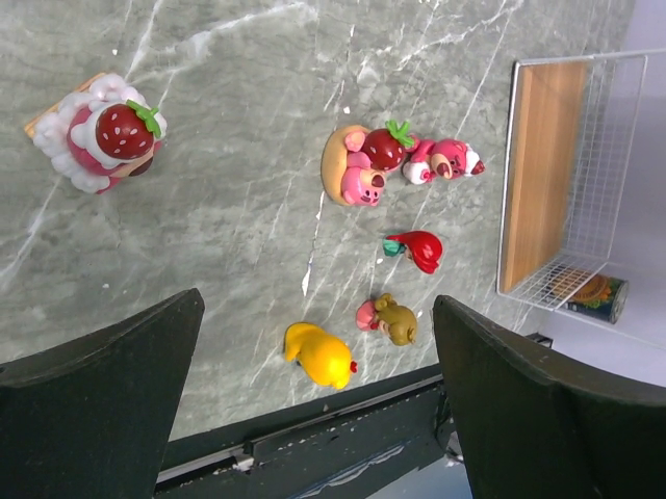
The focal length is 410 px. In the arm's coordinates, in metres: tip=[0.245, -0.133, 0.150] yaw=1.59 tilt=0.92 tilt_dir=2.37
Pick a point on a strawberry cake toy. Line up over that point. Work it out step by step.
Strawberry cake toy: at (100, 135)
Going straight down, the gripper lands at: (167, 233)
Offset right in the picture ≈ -0.045 m
Offset up in the picture ≈ 0.058 m
Picture right, in the arm's axes = (cos(yaw), sin(yaw)) = (cos(1.59), sin(1.59)) = (-0.019, 1.000)
Picture up, in the arm's axes = (-sin(yaw), cos(yaw)) = (-1.000, -0.019)
Move = offset right × picture right + offset up × picture up = -0.045 × (-0.019, 1.000) + 0.058 × (-1.000, -0.019) = (-0.057, -0.046) m
Target = tip + move = (0.245, -0.133) + (-0.057, -0.046) = (0.188, -0.179) m
Length of the move = √((-0.057)² + (-0.046)²) = 0.073 m
Lined up already (within 0.02 m)? 0.073 ≥ 0.02, so no
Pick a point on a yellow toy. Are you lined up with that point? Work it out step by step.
Yellow toy: at (323, 353)
Going straight down, the gripper lands at: (167, 233)
Offset right in the picture ≈ 0.090 m
Offset up in the picture ≈ -0.100 m
Picture right, in the arm's axes = (cos(yaw), sin(yaw)) = (cos(1.59), sin(1.59)) = (-0.019, 1.000)
Picture up, in the arm's axes = (-sin(yaw), cos(yaw)) = (-1.000, -0.019)
Move = offset right × picture right + offset up × picture up = 0.090 × (-0.019, 1.000) + (-0.100) × (-1.000, -0.019) = (0.098, 0.092) m
Target = tip + move = (0.245, -0.133) + (0.098, 0.092) = (0.343, -0.041) m
Length of the move = √(0.098² + 0.092²) = 0.134 m
Lined up (within 0.02 m)? 0.134 ≥ 0.02, so no
